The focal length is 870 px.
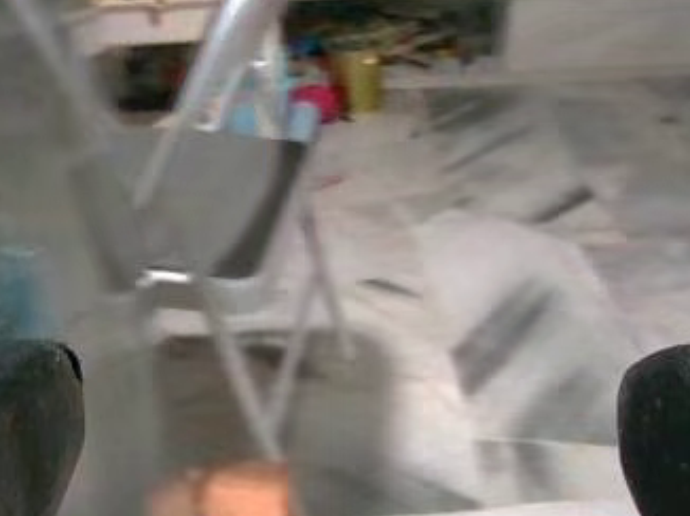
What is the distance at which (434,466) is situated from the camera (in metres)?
1.176

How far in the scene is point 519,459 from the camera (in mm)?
1186

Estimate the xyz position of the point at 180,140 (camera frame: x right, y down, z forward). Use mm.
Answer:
(-146, -102, 773)

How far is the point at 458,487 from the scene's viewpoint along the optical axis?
1139 mm

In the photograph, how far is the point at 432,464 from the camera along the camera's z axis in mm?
1180

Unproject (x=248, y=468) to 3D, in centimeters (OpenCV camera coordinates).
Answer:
(-10.3, 22.8, 91.1)

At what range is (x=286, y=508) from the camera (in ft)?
2.854

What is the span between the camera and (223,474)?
0.906 meters

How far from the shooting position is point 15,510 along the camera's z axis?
7.6cm

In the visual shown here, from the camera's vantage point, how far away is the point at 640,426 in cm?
10.2

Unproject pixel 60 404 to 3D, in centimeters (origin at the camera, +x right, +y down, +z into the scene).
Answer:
(-3.2, 1.7, 9.5)

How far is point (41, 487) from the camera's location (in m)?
0.084
